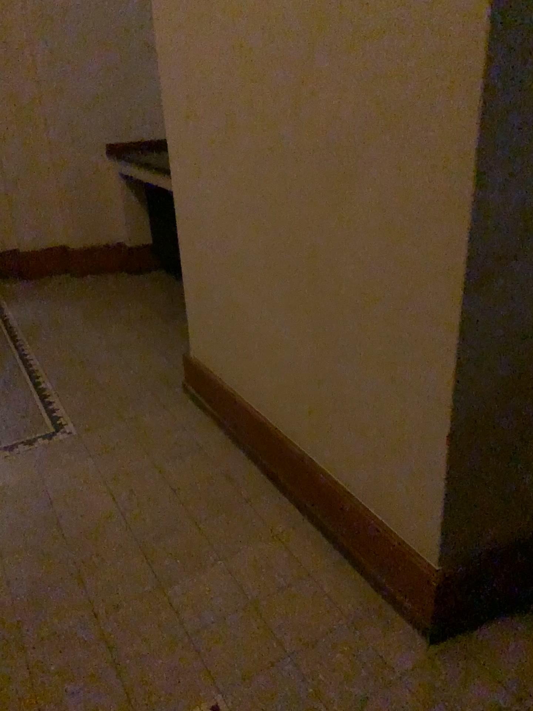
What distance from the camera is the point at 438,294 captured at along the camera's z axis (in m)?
1.28

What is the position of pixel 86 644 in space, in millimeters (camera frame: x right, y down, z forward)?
(-489, 808, 1612)

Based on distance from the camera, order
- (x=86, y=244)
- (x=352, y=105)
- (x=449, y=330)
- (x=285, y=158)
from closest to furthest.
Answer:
1. (x=449, y=330)
2. (x=352, y=105)
3. (x=285, y=158)
4. (x=86, y=244)

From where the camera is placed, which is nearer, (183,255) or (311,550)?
(311,550)

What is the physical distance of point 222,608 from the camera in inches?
67.0

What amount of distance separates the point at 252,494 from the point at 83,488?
64cm

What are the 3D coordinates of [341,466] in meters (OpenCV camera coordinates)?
(0.23, 0.37, 1.83)

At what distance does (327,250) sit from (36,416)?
1764mm

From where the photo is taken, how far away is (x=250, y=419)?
2.31m

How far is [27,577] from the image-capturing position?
1835 mm

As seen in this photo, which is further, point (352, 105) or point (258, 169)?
point (258, 169)

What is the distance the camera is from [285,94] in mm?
1595

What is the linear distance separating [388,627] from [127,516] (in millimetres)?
956

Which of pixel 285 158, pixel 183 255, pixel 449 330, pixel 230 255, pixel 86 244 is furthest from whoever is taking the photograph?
pixel 86 244

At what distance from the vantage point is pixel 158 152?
13.7 feet

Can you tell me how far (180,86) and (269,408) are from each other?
4.01 ft

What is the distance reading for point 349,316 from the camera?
1.59m

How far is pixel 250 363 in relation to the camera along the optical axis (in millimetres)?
2232

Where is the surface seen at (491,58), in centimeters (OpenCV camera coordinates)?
(40, -51, 105)

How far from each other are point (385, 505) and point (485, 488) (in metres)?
0.30

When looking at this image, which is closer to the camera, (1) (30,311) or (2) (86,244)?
(1) (30,311)

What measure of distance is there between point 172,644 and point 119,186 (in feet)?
12.0

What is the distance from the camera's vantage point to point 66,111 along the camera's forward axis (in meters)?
4.25
